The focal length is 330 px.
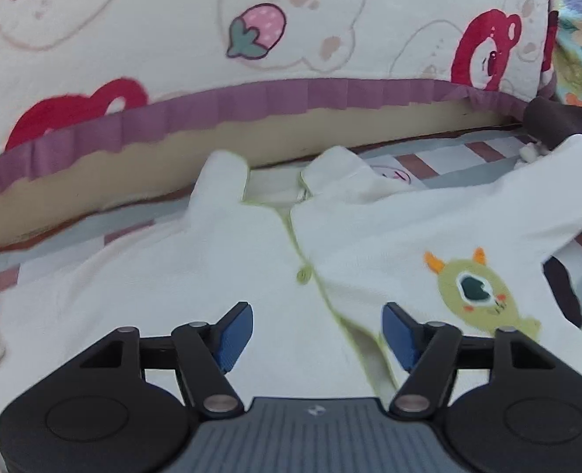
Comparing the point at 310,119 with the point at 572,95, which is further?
the point at 572,95

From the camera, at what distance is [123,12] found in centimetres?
24.3

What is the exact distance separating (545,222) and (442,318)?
0.235 metres

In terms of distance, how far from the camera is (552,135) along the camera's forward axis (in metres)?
0.405

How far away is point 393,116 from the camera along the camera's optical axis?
1.611ft

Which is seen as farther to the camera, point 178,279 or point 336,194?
point 336,194

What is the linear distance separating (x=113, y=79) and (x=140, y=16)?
7.6cm

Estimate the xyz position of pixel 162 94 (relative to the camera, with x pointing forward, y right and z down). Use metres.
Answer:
(0.325, -0.150, -0.161)

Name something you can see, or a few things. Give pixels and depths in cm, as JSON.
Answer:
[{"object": "cream pillow", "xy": [267, 27], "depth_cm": 31.9}, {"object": "white baby cardigan", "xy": [232, 277], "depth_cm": 29.5}]

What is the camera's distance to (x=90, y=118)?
0.990ft

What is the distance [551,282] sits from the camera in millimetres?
312

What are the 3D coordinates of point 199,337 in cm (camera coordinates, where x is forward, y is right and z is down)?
(9.1, -2.8, 3.0)

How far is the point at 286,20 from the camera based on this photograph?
321mm

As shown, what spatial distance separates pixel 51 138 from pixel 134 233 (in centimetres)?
15.8

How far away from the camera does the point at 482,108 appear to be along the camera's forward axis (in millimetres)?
530

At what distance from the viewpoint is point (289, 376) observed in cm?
22.6

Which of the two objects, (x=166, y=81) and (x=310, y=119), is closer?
(x=166, y=81)

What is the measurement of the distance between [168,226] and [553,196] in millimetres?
508
